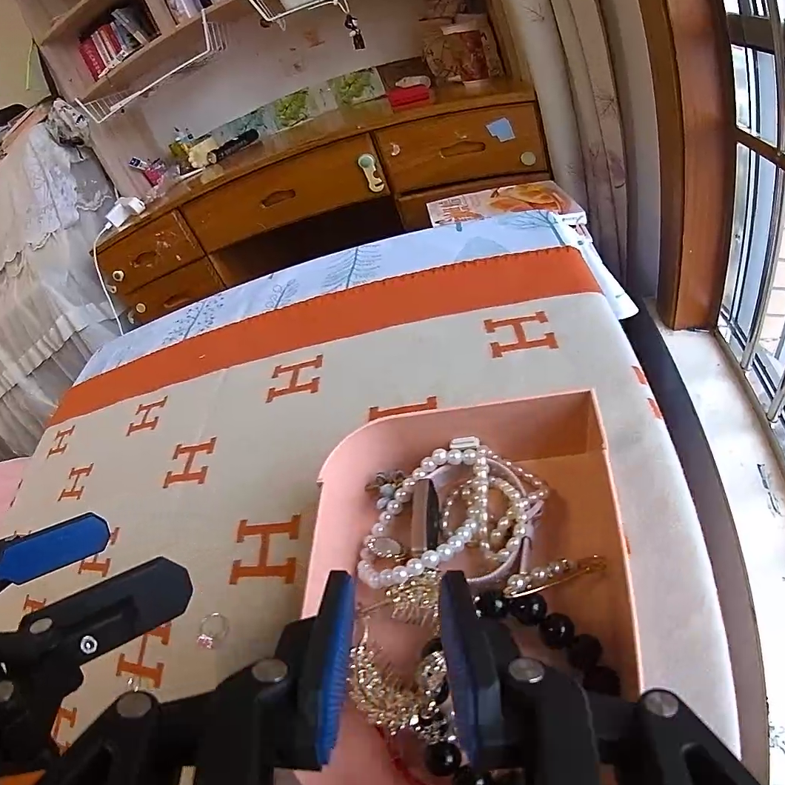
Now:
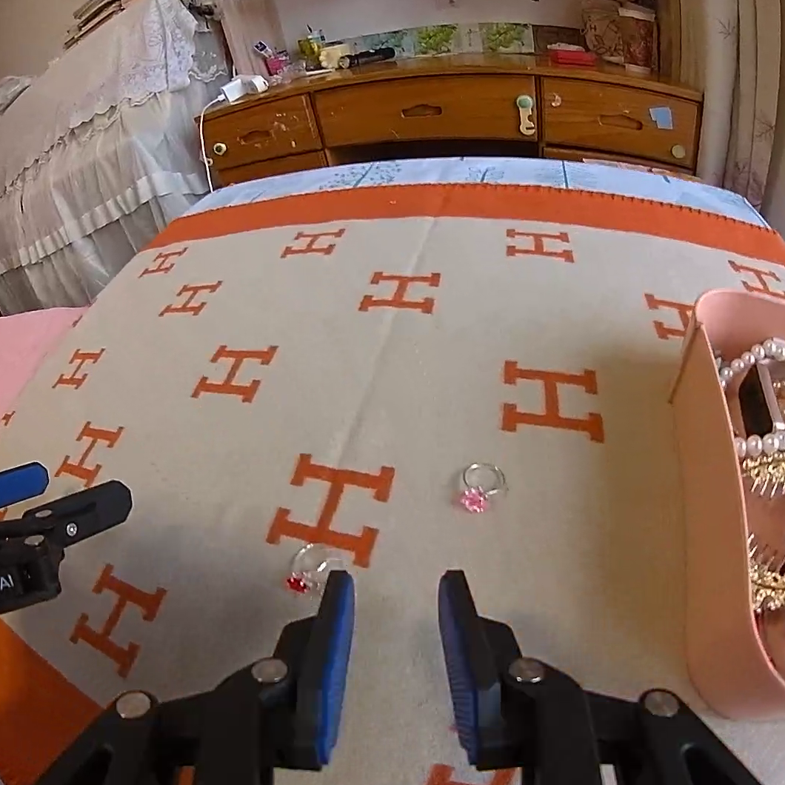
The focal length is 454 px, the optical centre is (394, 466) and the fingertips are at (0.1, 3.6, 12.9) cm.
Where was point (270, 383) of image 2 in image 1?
[115, 560]
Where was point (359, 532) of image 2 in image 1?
[155, 666]
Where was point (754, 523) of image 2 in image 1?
[392, 648]
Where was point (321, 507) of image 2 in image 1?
[138, 651]
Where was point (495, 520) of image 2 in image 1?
[220, 655]
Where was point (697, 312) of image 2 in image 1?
[322, 470]
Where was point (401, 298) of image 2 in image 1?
[188, 471]
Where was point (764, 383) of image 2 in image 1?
[423, 502]
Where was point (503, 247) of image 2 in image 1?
[266, 392]
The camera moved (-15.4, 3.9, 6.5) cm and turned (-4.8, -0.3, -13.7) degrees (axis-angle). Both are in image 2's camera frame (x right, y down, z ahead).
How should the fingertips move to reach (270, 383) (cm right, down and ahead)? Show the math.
In image 1: (115, 560)
Lens distortion: too large to triangulate
Depth ≈ 23.4 cm
Right of the camera ≈ -6.6 cm
Down from the camera ≈ -4.4 cm
Offset = (right, down, depth) − fingertips = (-6.6, -4.4, 23.4) − (0.1, 3.6, 12.9) = (-6.7, -8.0, 10.5) cm
Between the fingers? no
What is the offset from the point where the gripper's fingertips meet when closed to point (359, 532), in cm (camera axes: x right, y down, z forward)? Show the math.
In image 1: (155, 666)
Lens distortion: too large to triangulate
Depth ≈ 17.5 cm
Right of the camera = (x − centre x) × depth ÷ focal length = (359 − 394) × 17.5 ÷ 454 = -1.3 cm
Down from the camera = (y − centre y) × depth ÷ focal length = (532 − 466) × 17.5 ÷ 454 = 2.5 cm
Offset = (right, down, depth) − fingertips = (-1.3, 2.5, 17.5) − (0.1, 3.6, 12.9) = (-1.4, -1.1, 4.6) cm
Between the fingers? no
